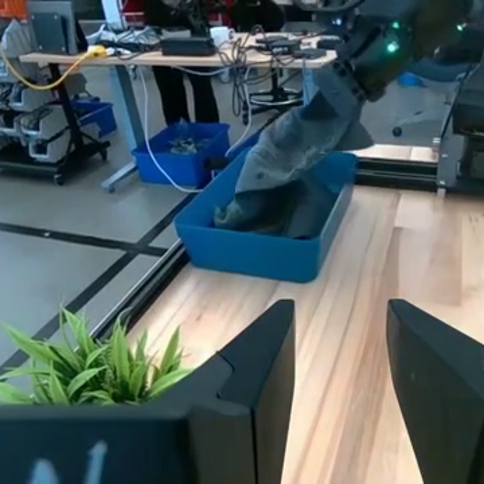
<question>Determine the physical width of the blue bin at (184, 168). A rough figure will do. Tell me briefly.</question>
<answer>Probably around 0.4 m.</answer>
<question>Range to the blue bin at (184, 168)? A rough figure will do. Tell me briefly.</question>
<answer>Depth: 2.6 m.</answer>
